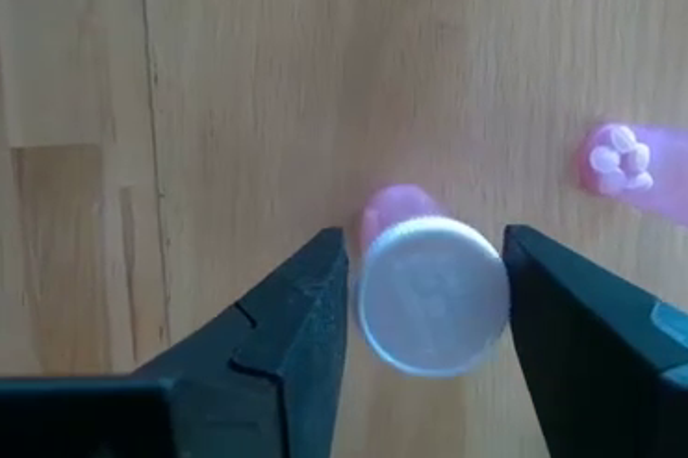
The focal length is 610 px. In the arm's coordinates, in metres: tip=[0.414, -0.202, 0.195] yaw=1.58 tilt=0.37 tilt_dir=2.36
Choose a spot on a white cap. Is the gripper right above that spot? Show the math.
White cap: at (433, 282)
Going straight down, the gripper lands at: (437, 251)
Error right in the picture: about -0.005 m
Error up in the picture: about -0.002 m
Picture right, in the arm's axes = (cos(yaw), sin(yaw)) = (cos(1.58), sin(1.58)) = (-0.009, 1.000)
Picture up, in the arm's axes = (-sin(yaw), cos(yaw)) = (-1.000, -0.009)
Move = error right * picture right + error up * picture up = -0.005 * (-0.009, 1.000) + (-0.002) * (-1.000, -0.009) = (0.002, -0.005) m
New position = tip + move = (0.414, -0.202) + (0.002, -0.005) = (0.416, -0.207) m
Distance to move = sqrt(0.002^2 + (-0.005)^2) = 0.005 m
Lined up (within 0.02 m)? 0.005 < 0.02, so yes
